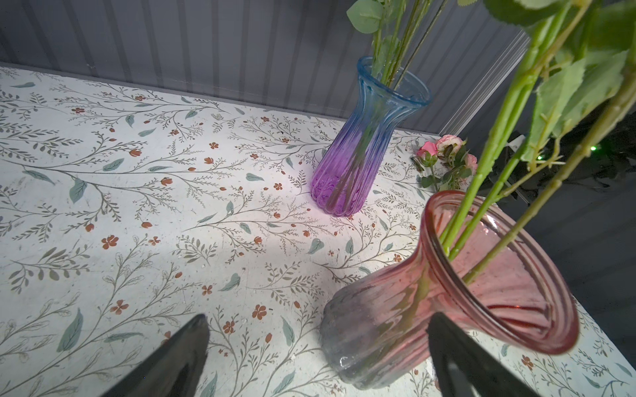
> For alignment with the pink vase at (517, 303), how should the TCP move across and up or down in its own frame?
It's 133 mm to the right and 36 mm down.
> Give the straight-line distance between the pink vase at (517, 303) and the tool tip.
Looks like 143 mm.
